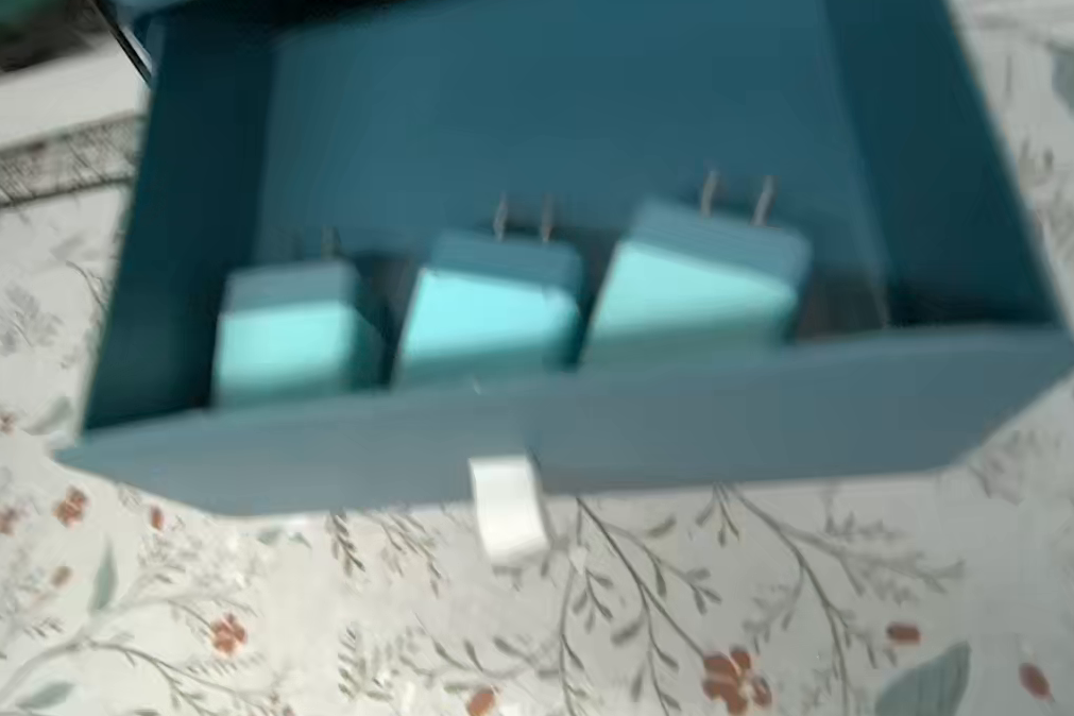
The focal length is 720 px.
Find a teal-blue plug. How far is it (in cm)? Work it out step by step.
Location: (703, 284)
Edges: (607, 274), (809, 262)
Span in the image = √((809 − 607)² + (274 − 262)²) = 202 px
True span ≈ 4.3 cm
Distance from the camera = focal length × true span / span in the image = 720 × 4.3 / 202 = 15.3 cm
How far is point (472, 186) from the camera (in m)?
0.21
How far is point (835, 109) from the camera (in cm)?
18.8
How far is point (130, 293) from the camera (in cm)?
17.9
